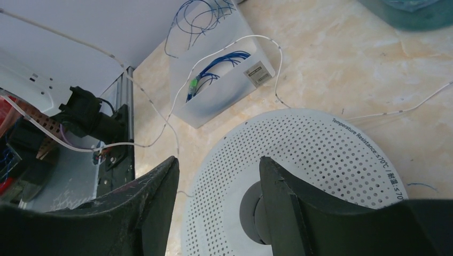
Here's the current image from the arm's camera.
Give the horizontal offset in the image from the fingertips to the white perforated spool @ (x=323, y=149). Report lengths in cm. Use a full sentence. The TCP must translate sideways to align with the white perforated spool @ (x=323, y=149), by 8.3 cm right.
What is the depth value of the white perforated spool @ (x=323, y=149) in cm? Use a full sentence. The camera depth at the white perforated spool @ (x=323, y=149) is 18.9 cm.
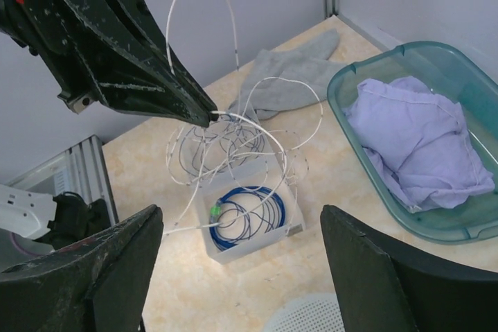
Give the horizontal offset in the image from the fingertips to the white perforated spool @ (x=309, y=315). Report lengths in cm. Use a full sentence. The TCP must translate sideways to align with the white perforated spool @ (x=309, y=315), by 8.2 cm right.
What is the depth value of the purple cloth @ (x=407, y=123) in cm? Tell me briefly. The camera depth at the purple cloth @ (x=407, y=123) is 48.0 cm.
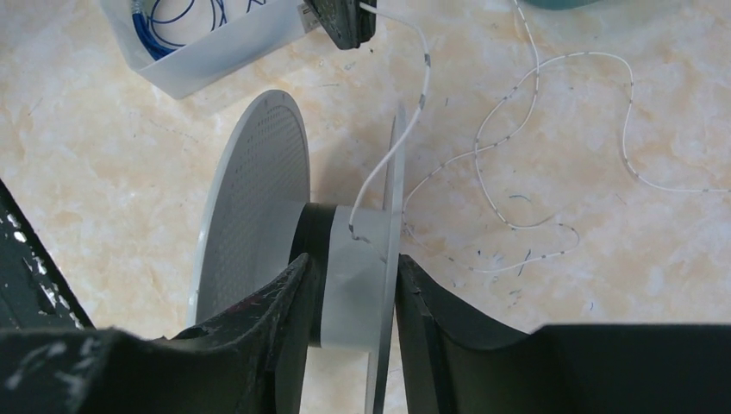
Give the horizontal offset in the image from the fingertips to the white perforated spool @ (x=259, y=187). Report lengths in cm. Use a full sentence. The TCP must translate sideways to align with the white perforated spool @ (x=259, y=187), by 4.6 cm left.
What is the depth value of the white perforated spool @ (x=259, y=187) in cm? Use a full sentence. The camera depth at the white perforated spool @ (x=259, y=187) is 17.7 cm.
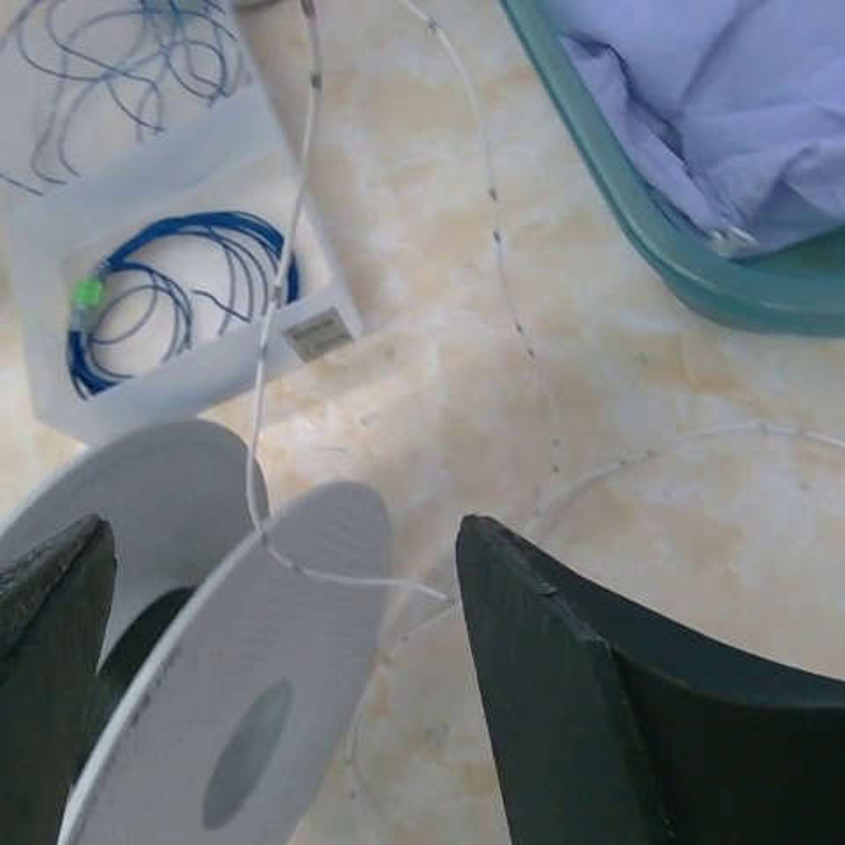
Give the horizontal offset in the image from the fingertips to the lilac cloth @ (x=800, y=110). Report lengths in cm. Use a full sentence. The TCP must translate sideways to align with the lilac cloth @ (x=800, y=110), by 20.6 cm right.
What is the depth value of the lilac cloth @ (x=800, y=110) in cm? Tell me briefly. The camera depth at the lilac cloth @ (x=800, y=110) is 30.9 cm.
